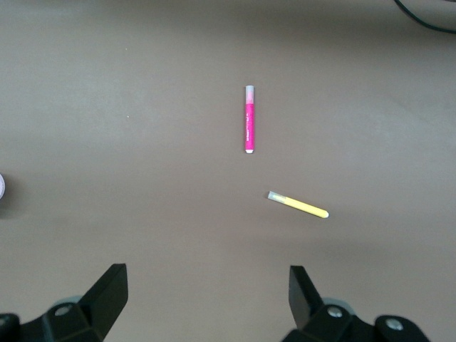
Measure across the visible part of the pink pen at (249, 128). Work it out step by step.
Real size ≈ 13.2 cm
Edge pixels: (249, 85), (249, 152)
Size in pixels = 152 - 85 = 67 px
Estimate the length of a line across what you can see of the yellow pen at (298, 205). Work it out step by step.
Real size ≈ 13.3 cm
Edge pixels: (268, 194), (328, 216)
Size in pixels = √((328 - 268)² + (216 - 194)²) = 64 px
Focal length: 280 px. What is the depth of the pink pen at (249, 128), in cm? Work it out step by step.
Distance from the camera = focal length × real size / size in pixels = 280 × 13.2 / 67 = 55.2 cm
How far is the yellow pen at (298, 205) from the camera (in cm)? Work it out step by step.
Distance from the camera = focal length × real size / size in pixels = 280 × 13.3 / 64 = 58.2 cm
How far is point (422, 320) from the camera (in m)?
0.599
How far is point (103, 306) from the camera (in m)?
0.121
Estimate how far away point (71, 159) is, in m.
0.556
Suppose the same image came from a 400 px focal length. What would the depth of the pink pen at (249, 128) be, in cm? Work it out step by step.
Distance from the camera = focal length × real size / size in pixels = 400 × 13.2 / 67 = 78.8 cm
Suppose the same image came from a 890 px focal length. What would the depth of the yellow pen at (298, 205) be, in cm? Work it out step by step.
Distance from the camera = focal length × real size / size in pixels = 890 × 13.3 / 64 = 185.0 cm
